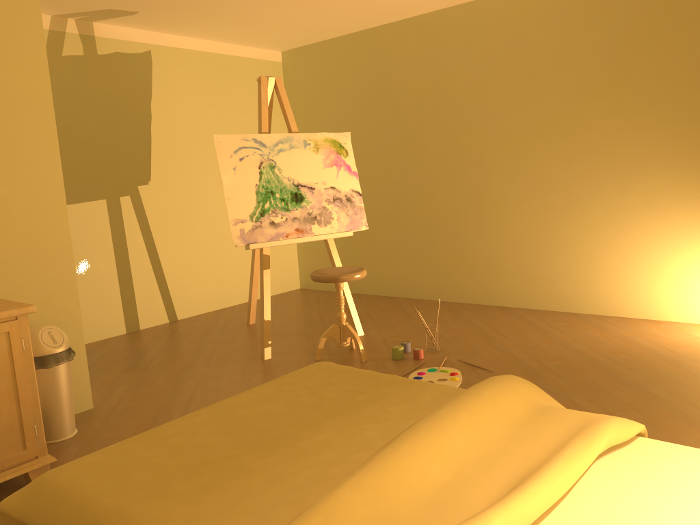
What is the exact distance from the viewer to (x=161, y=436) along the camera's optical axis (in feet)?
5.63

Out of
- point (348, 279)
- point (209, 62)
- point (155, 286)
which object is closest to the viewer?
point (348, 279)

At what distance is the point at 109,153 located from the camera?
4.70 metres

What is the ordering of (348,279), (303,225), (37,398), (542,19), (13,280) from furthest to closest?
1. (542,19)
2. (303,225)
3. (348,279)
4. (13,280)
5. (37,398)

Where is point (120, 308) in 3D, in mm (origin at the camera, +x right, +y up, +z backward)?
(-1821, -366, -4814)

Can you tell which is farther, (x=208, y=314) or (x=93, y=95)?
(x=208, y=314)

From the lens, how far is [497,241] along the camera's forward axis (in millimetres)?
4852

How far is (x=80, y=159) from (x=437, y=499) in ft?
13.5

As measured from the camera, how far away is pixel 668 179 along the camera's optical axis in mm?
4002

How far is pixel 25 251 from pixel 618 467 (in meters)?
2.70

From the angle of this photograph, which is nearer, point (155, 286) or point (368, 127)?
point (155, 286)

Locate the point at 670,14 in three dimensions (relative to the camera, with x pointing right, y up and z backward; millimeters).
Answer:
(2041, 1576, -3854)

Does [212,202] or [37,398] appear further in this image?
[212,202]

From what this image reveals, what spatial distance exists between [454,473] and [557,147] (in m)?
3.56

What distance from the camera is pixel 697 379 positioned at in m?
3.02

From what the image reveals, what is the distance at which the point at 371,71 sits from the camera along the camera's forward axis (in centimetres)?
538

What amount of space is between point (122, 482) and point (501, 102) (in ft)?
13.2

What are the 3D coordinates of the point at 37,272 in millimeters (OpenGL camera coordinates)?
(-1525, -48, -2962)

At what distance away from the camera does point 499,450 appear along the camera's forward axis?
4.89ft

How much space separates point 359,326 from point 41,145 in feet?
7.58

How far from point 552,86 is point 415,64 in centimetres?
121

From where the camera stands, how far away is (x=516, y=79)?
4.56 meters

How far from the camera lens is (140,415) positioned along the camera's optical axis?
120 inches
